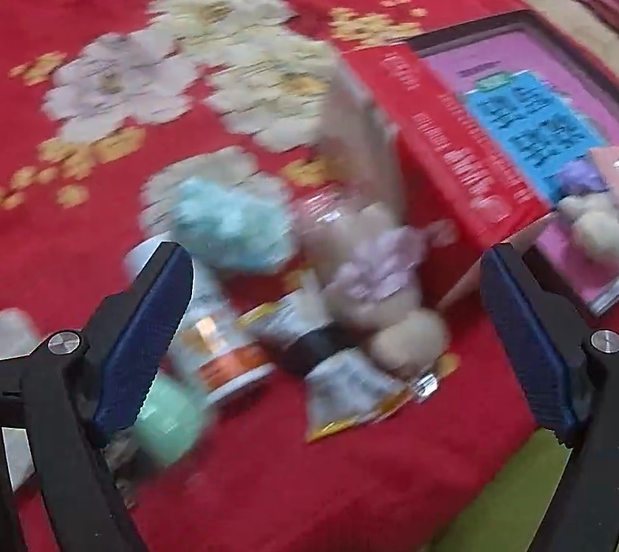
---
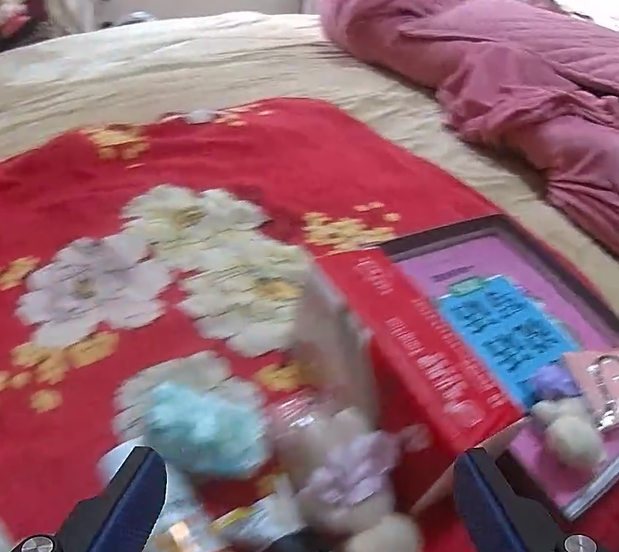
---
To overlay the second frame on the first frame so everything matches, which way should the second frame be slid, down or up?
up

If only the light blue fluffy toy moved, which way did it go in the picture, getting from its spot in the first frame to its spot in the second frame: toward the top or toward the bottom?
toward the bottom

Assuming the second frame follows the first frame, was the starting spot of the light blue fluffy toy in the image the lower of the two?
no

